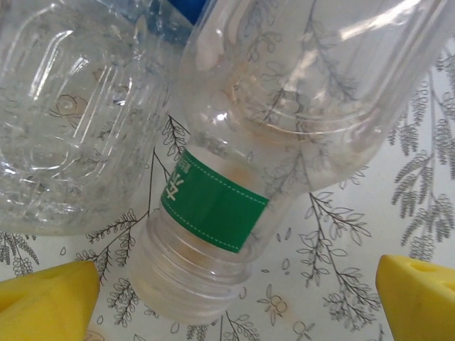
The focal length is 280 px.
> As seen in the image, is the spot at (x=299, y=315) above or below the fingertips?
below
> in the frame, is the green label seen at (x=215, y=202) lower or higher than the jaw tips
higher
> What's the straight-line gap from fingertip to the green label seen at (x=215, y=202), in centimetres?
3.2 cm
